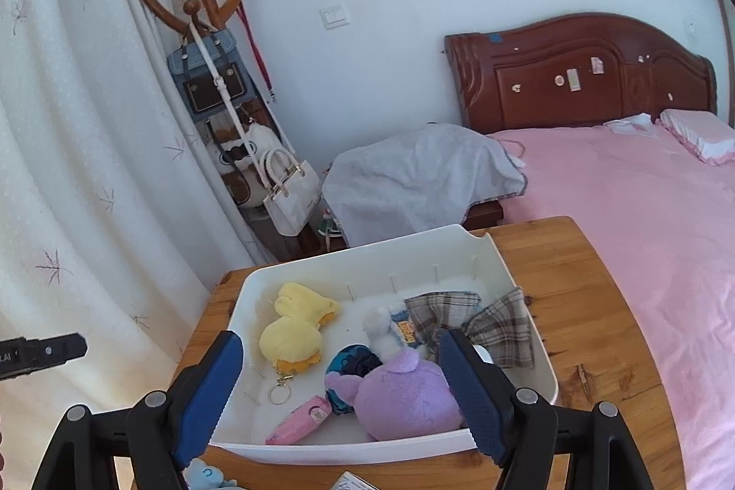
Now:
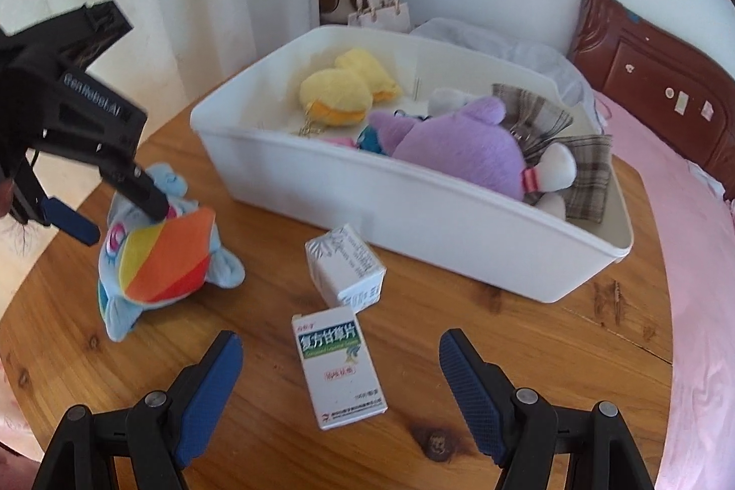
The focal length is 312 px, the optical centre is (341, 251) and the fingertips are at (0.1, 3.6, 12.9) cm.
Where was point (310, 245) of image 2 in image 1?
out of view
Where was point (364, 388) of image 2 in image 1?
out of view
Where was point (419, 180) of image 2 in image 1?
[378, 447]
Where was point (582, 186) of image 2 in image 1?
[510, 339]
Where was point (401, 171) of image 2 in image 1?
[362, 449]
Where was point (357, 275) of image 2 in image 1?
out of view
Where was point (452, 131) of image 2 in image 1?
[386, 395]
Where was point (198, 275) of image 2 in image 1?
out of view
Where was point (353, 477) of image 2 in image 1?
out of view
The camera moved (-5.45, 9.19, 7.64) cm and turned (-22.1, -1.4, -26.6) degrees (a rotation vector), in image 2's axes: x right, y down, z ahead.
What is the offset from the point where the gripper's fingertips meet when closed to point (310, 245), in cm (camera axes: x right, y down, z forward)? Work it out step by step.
Match in image 1: out of view, so can't triangulate
Depth ≈ 17.3 cm
Right of the camera = (x - centre x) * depth / focal length = (310 - 341) * 17.3 / 312 = -1.7 cm
Down from the camera = (y - centre y) * depth / focal length = (245 - 251) * 17.3 / 312 = -0.3 cm
From the fingertips = (right, down, depth) - fingertips = (-1.7, -0.3, 17.3) - (0.1, 3.6, 12.9) = (-1.8, -3.9, 4.4) cm
Would the fingertips close on that exact spot? no
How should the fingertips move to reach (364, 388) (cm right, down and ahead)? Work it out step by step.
Match in image 1: out of view, so can't triangulate
Depth ≈ 13.5 cm
Right of the camera ≈ 1.1 cm
Down from the camera ≈ 6.4 cm
From the fingertips = (right, down, depth) - fingertips = (1.1, 6.4, 13.5) - (0.1, 3.6, 12.9) = (1.0, 2.8, 0.6) cm
Would the fingertips close on that exact spot? no
